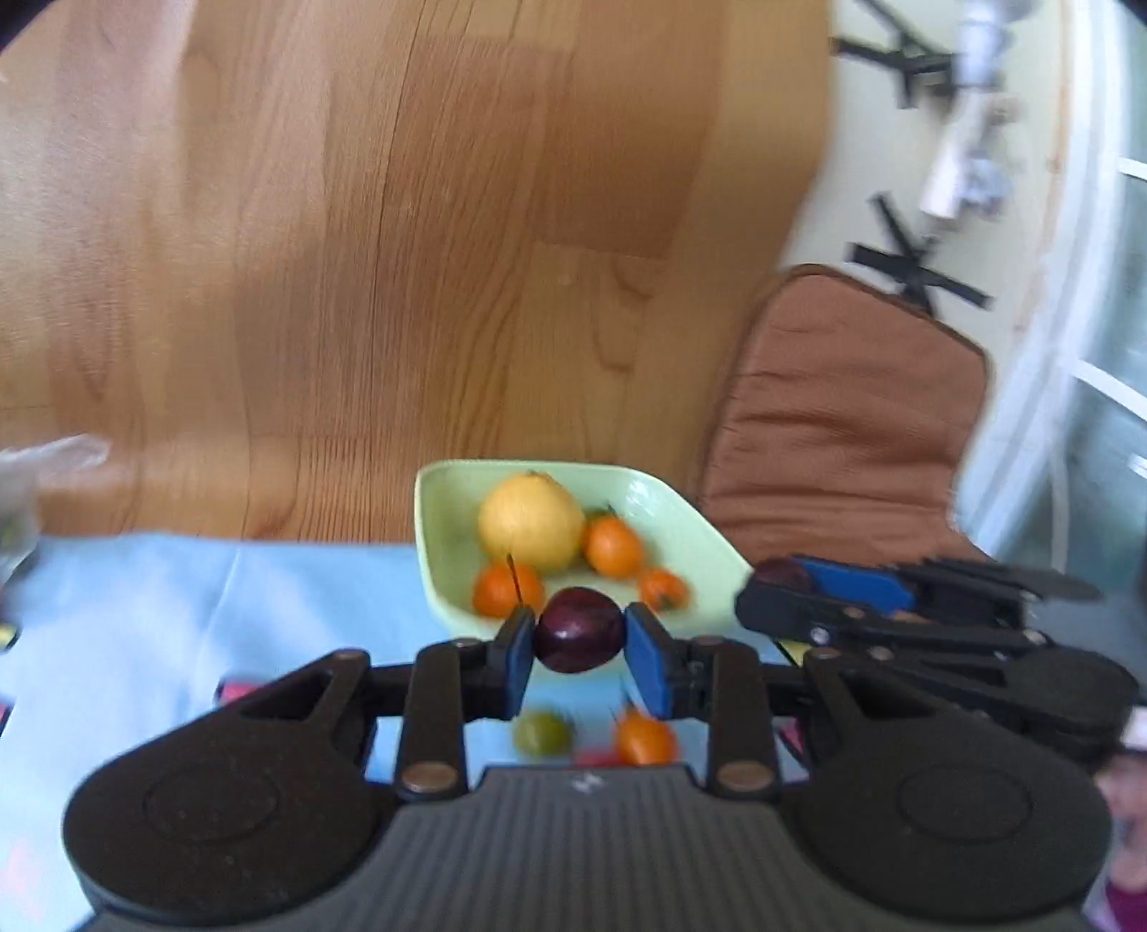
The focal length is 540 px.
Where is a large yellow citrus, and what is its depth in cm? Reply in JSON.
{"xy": [530, 520], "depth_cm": 29.8}
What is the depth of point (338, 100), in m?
0.205
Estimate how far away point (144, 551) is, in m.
0.246
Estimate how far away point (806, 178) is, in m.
0.287
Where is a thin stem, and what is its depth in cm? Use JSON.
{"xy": [516, 580], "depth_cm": 26.8}
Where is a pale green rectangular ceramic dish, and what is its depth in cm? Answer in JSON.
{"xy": [717, 555], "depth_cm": 30.3}
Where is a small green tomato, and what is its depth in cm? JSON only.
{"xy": [542, 730], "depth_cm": 20.1}
